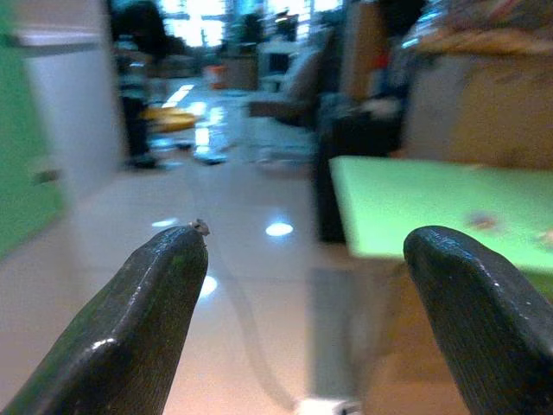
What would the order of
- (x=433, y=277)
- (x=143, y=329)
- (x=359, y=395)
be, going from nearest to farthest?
(x=143, y=329), (x=433, y=277), (x=359, y=395)

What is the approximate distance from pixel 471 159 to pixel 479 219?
375 millimetres

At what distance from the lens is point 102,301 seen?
65 mm

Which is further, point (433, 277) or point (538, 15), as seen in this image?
point (538, 15)

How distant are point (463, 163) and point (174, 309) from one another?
975 mm

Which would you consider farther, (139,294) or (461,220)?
(461,220)

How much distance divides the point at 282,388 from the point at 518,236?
0.64 meters

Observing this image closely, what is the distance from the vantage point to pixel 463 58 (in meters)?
0.84

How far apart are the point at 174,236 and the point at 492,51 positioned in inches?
41.01

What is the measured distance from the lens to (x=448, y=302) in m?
0.08

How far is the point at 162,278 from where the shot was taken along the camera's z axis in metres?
0.07

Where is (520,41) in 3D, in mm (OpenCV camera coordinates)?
(587, -408, 846)

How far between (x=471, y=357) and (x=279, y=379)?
925 mm

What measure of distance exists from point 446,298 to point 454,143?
91.8 cm

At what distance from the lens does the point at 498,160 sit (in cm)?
90.0

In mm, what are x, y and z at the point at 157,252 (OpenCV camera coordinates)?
(-27, 10, 79)

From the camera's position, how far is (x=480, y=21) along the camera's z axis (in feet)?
2.85

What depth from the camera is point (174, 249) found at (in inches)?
3.21

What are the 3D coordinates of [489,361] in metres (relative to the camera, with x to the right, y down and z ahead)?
(0.039, 0.028, 0.064)

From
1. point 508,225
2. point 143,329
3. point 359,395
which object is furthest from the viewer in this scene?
point 359,395

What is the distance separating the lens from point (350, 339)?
1015 mm

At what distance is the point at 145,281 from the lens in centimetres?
6.9

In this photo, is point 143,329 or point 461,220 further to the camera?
point 461,220
